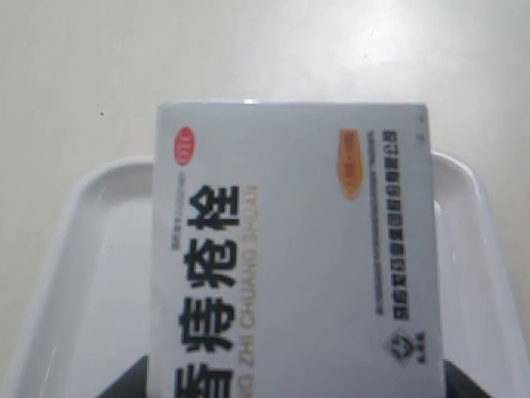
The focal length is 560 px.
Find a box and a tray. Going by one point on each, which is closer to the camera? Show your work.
Box: pixel (296, 364), depth ≈ 9.5 cm
Tray: pixel (84, 333), depth ≈ 23.6 cm
Compare the depths: 9.5 < 23.6
Closer: box
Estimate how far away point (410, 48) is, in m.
0.334
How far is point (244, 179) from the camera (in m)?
0.103
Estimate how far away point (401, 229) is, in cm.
10.2
